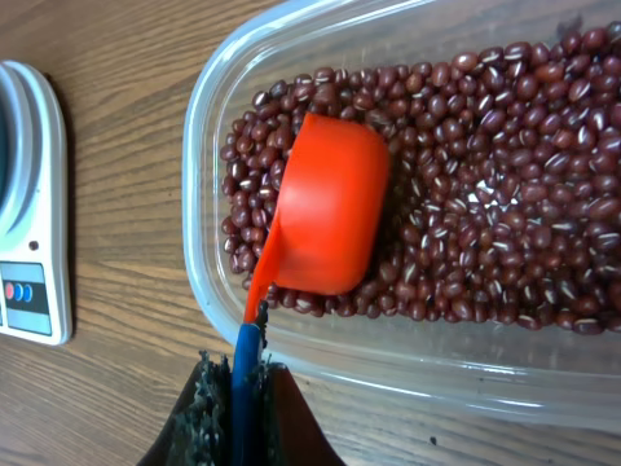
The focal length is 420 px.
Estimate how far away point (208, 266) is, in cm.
14.9
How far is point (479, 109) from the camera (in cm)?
14.1
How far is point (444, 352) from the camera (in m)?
0.172
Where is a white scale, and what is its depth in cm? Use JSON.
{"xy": [13, 266], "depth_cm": 32.3}
